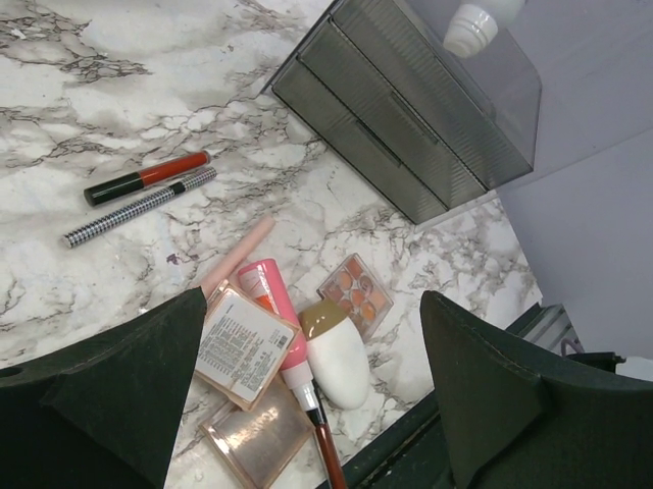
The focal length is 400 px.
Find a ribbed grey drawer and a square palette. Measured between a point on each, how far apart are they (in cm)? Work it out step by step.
Ribbed grey drawer: pixel (298, 87), depth ≈ 40.7 cm
Square palette: pixel (352, 287), depth ≈ 40.0 cm
Offset in the image plane ≈ 21.2 cm
Depth offset = 40.7 - 40.0 = 0.7 cm
Straight-line distance = √(offset in the image plane² + depth offset²) = √(21.2² + 0.7²) = 21.2 cm
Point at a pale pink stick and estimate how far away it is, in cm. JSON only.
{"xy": [263, 226], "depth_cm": 35.8}
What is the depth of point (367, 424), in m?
0.370
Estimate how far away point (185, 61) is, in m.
0.374
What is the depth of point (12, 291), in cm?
23.8
